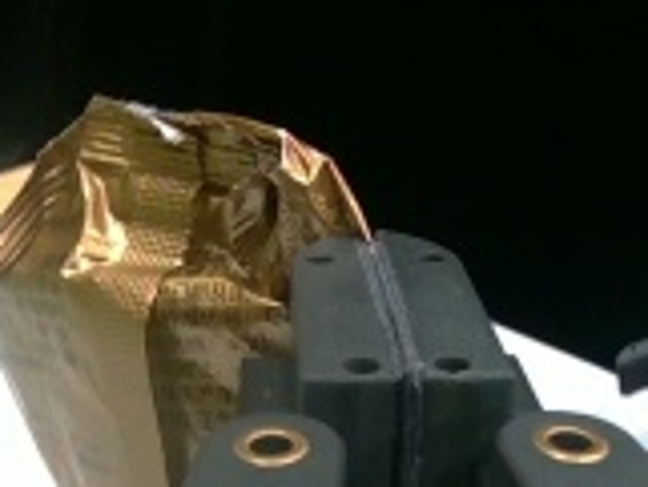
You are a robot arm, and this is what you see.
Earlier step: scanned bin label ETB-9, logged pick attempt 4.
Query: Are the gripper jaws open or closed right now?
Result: Closed, or very nearly
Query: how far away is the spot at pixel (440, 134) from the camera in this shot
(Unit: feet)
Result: 3.8
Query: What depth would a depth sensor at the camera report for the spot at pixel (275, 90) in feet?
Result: 4.2
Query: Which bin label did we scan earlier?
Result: The bin label scanned earlier was ETB-9.
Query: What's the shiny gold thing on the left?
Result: A foil wrapper or packet
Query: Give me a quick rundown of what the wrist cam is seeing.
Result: The dark grey gripper fingers are together at the lower middle, with a shiny, crinkled gold wrapper right beside them on the left. There's a bright white surface below, and the upper background is almost completely black.
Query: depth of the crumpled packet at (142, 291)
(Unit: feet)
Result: 0.4
